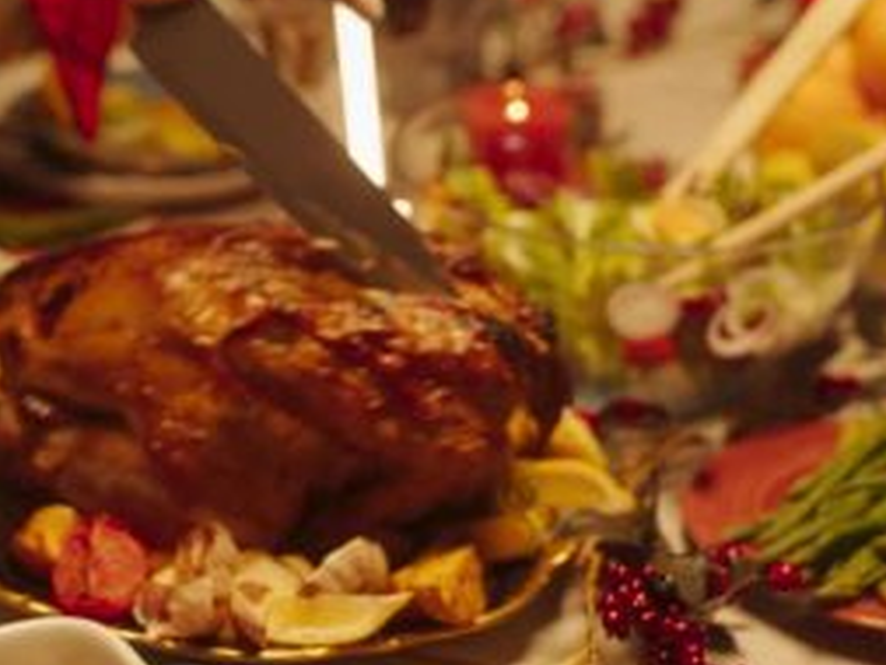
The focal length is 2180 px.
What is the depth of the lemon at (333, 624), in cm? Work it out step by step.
Opposite edges: (261, 616), (405, 608)
Physical size ~ 6.9 cm
Size in the image = sqrt((405 - 261)**2 + (616 - 608)**2) = 144 px
Depth = focal length * physical size / size in the image = 2180 * 6.9 / 144 = 104.5 cm
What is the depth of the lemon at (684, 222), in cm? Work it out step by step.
Opposite edges: (650, 221), (728, 223)
Physical size ~ 5.0 cm
Size in the image = sqrt((728 - 650)**2 + (223 - 221)**2) = 78 px
Depth = focal length * physical size / size in the image = 2180 * 5.0 / 78 = 139.7 cm
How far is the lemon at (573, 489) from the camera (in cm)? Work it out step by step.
Opposite edges: (515, 483), (631, 494)
Physical size ~ 6.3 cm
Size in the image = sqrt((631 - 515)**2 + (494 - 483)**2) = 117 px
Depth = focal length * physical size / size in the image = 2180 * 6.3 / 117 = 117.4 cm
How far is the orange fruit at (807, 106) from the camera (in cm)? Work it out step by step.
Opposite edges: (851, 47), (756, 147)
Physical size ~ 10.6 cm
Size in the image = sqrt((851 - 756)**2 + (147 - 47)**2) = 138 px
Depth = focal length * physical size / size in the image = 2180 * 10.6 / 138 = 167.4 cm
